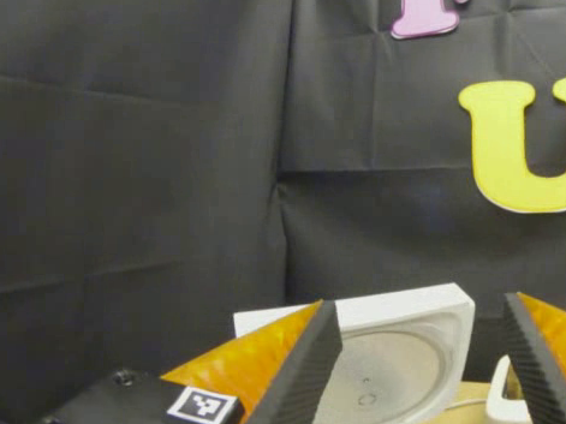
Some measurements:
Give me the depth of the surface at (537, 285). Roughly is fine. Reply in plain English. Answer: I'd estimate 69 centimeters.
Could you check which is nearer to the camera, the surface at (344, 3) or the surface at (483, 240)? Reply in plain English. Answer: The surface at (483, 240), by the look of it.
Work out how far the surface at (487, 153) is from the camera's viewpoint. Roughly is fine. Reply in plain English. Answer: Roughly 74 centimeters.
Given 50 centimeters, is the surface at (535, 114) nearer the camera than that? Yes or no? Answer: no
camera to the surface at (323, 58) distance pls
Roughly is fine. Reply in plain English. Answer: Around 105 centimeters.
